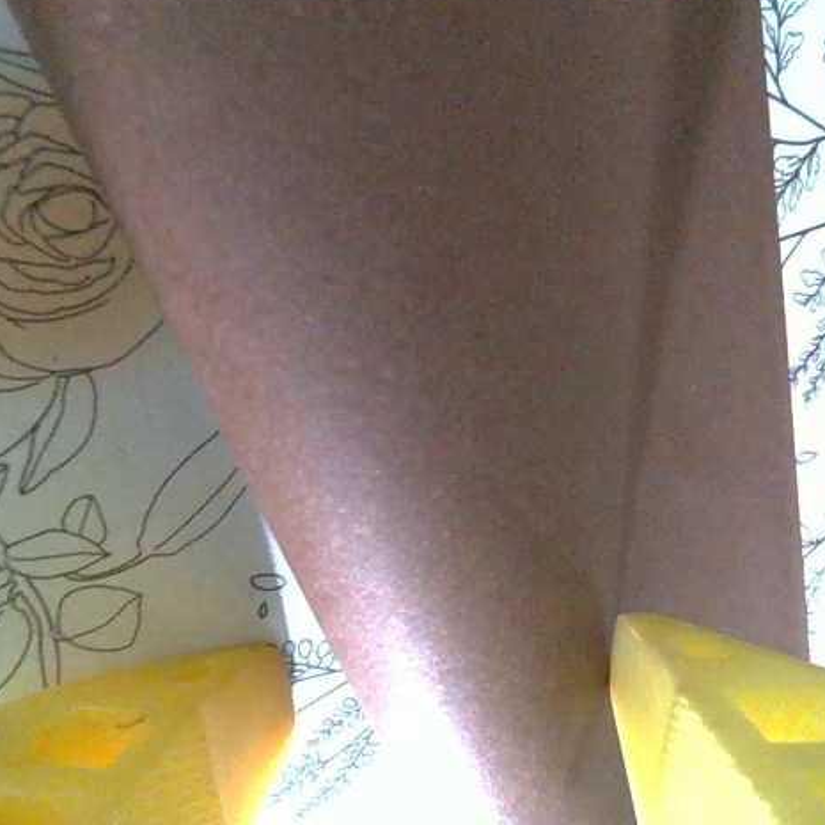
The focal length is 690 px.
Operator: Project the fingertip-to-paper seen at (455, 329) vector onto the approach axis: how long is it (m)? Return JSON.
Robot: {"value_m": 0.006}
Operator: to point at the paper seen at (455, 329) how must the gripper move in left right and up down
Report lengths in m. Return JSON. Count right and up as positive.
Robot: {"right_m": 0.002, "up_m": 0.044}
